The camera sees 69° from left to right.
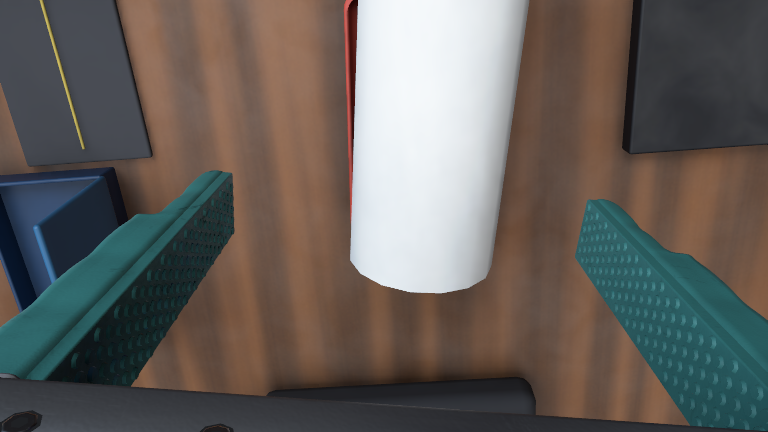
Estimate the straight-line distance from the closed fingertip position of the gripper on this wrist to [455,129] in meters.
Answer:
0.086

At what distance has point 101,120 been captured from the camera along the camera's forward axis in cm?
38.2

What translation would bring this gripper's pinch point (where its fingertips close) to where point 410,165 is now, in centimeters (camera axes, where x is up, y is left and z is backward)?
(2.6, -0.5, -7.9)

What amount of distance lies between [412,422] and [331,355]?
0.393m

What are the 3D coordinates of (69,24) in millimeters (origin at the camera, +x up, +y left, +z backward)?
(123, 201, -359)

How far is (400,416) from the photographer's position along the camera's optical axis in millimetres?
75

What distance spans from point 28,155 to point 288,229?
0.613 feet

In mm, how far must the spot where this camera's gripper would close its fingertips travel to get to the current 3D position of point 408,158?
84

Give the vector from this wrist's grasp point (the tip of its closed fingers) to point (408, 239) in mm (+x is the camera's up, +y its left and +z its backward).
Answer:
(-13, -4, -95)

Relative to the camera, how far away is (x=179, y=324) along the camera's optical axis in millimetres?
447

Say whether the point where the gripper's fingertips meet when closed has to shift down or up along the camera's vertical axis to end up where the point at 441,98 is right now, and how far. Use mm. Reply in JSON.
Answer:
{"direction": "up", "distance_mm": 57}

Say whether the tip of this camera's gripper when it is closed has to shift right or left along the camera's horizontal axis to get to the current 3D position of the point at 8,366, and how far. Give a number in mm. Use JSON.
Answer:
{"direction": "left", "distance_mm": 72}

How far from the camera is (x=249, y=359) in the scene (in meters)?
0.458

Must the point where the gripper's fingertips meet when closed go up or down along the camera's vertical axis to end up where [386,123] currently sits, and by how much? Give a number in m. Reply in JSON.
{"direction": "up", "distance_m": 0.047}

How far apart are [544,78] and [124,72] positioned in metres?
0.277

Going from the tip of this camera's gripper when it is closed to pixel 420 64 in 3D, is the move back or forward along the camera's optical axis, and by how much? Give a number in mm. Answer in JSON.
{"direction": "forward", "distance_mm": 59}

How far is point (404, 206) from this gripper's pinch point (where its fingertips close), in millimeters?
89

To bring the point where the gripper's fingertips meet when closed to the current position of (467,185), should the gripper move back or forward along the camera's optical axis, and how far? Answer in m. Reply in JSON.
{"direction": "forward", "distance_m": 0.086}

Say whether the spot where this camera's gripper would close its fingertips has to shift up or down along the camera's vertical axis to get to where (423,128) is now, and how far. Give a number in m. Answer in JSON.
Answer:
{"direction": "up", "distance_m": 0.043}

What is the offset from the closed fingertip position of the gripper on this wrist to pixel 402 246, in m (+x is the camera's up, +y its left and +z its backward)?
(-0.017, -0.001, -0.098)
